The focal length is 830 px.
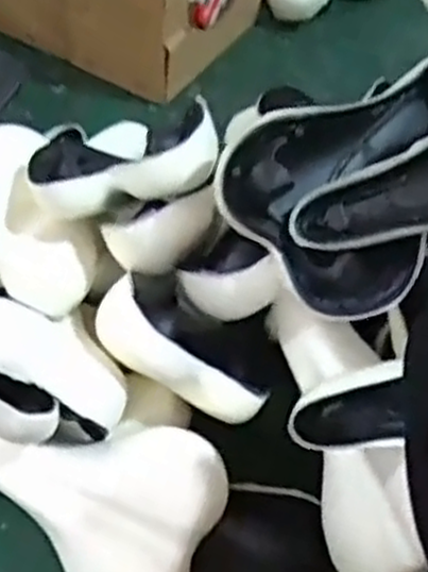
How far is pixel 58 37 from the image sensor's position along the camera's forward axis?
1.07 metres

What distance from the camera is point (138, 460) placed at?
65.7 cm

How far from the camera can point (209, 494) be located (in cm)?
64.7

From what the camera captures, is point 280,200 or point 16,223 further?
point 16,223

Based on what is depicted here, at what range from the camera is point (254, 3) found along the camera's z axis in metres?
1.16

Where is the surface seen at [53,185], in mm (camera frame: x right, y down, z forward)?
(-130, -81, 656)

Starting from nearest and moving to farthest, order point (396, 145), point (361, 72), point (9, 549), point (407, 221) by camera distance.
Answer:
point (407, 221) < point (396, 145) < point (9, 549) < point (361, 72)

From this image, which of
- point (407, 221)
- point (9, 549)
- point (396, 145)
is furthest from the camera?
point (9, 549)

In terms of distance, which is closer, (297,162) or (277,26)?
(297,162)

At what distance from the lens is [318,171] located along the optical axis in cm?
61.1

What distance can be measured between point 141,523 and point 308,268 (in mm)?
233

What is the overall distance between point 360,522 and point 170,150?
32.4cm

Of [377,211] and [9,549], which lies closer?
[377,211]

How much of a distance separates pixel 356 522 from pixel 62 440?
247mm

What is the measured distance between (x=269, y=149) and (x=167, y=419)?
0.875 ft

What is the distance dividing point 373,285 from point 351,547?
211mm

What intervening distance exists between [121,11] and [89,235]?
14.65 inches

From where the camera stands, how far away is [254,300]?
664 millimetres

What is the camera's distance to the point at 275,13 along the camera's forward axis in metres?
1.19

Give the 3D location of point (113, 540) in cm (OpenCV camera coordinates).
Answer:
(-7.9, 19.6, 65.2)

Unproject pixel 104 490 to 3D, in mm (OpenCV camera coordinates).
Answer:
(-86, 159, 654)

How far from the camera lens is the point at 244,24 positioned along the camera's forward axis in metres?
1.18

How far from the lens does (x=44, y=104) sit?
3.617ft
